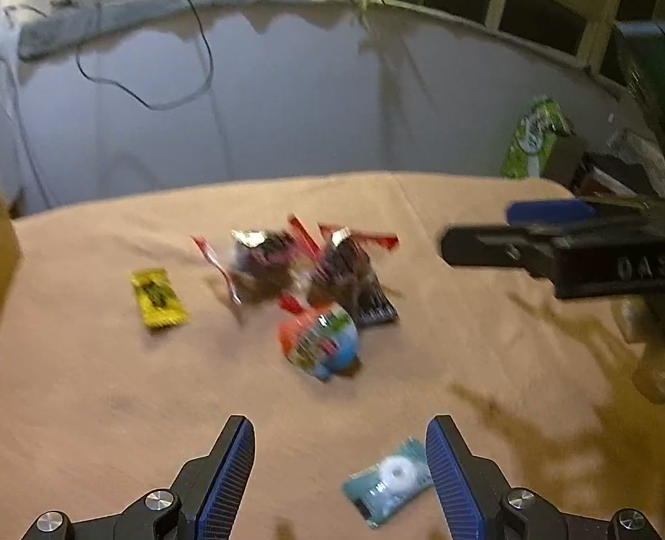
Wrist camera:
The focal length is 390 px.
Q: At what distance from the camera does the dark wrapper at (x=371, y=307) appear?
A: 24.2 centimeters.
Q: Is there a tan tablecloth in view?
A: Yes.
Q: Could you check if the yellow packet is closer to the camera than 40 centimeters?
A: Yes.
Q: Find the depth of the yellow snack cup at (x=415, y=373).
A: I'd need a view that shows the yellow snack cup, and this one doesn't.
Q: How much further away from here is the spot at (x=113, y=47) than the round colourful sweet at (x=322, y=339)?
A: 31.0 centimeters.
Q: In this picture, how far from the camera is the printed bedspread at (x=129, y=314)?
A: This photo doesn't show any printed bedspread.
